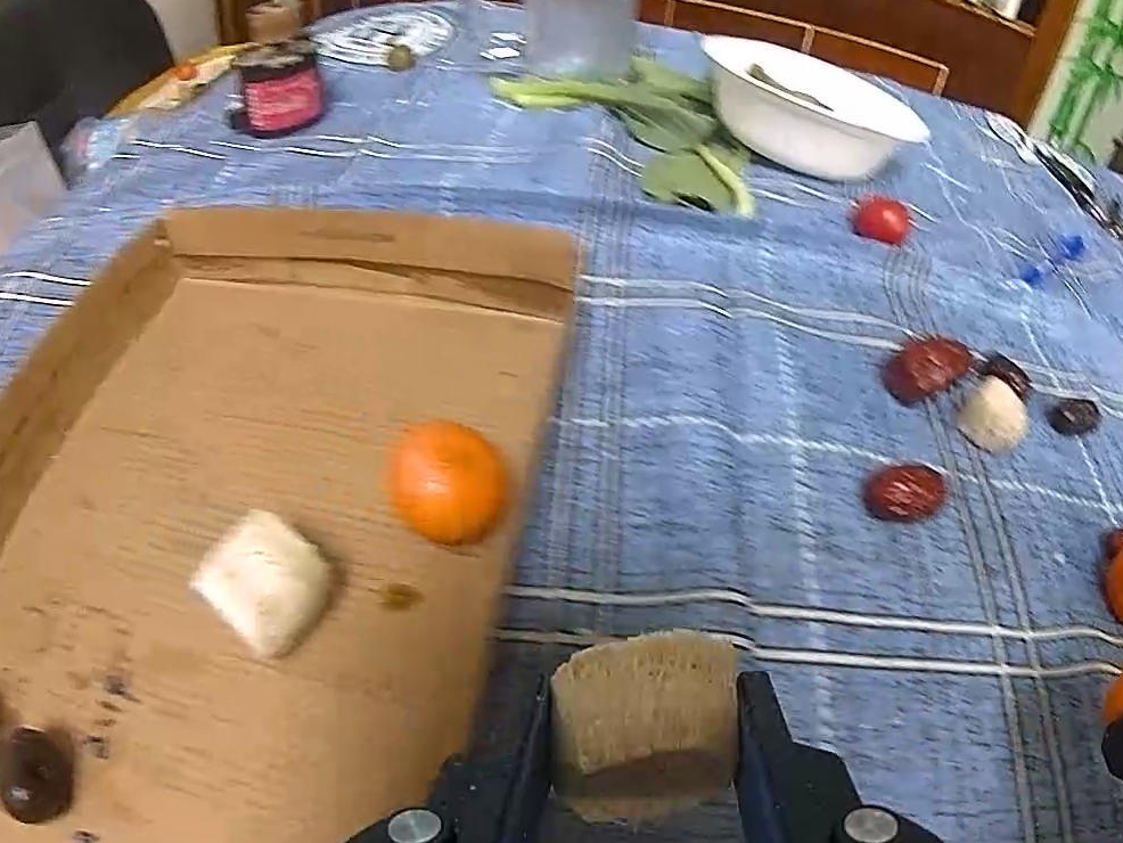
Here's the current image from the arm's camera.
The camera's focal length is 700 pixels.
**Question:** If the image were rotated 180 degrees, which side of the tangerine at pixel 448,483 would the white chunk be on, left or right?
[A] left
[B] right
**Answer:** B

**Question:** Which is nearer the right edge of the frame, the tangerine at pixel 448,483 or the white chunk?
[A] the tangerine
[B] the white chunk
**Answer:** A

